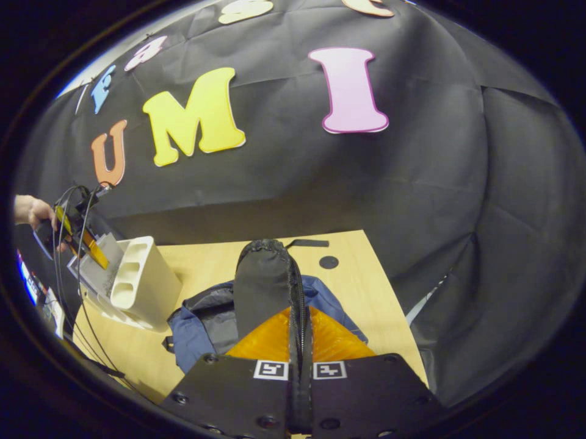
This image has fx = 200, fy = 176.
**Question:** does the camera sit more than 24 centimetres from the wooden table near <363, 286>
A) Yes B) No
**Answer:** A)

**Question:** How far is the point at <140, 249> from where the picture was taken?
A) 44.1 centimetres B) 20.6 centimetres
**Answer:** A)

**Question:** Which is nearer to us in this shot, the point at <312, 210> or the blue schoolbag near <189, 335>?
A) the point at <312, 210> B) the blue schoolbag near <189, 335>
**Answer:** B)

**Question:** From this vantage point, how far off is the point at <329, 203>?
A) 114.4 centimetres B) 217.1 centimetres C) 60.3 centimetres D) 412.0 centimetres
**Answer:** C)

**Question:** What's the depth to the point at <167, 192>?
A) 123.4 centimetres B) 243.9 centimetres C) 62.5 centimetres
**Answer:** C)

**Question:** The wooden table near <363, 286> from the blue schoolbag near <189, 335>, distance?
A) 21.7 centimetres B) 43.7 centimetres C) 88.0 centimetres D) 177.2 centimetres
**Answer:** B)

